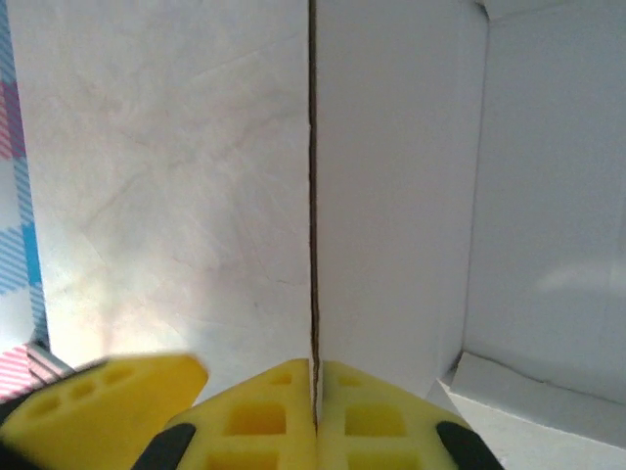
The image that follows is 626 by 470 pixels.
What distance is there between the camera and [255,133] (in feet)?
0.876

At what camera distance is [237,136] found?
0.275 metres

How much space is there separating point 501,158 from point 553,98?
1.35 inches

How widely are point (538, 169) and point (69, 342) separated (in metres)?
0.527

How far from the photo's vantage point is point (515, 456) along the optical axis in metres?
0.231

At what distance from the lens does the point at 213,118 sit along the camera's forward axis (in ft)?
0.925

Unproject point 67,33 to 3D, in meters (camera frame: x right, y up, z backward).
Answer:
(-0.214, 0.180, -0.338)

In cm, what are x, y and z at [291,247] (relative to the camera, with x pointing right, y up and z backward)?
(-1.2, -0.8, -27.5)

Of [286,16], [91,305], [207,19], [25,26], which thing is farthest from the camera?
[91,305]

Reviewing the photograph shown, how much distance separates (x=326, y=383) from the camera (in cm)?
7.8

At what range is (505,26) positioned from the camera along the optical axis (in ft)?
0.600

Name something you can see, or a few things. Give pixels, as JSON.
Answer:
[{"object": "box wall", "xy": [391, 196]}]

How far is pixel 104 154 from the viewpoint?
35.3 centimetres

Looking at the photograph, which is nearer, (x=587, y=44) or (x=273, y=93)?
(x=587, y=44)

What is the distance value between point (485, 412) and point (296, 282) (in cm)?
14.7

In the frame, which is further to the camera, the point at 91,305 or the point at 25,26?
the point at 91,305

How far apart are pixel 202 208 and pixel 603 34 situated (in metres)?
0.265

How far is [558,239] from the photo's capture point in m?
0.193
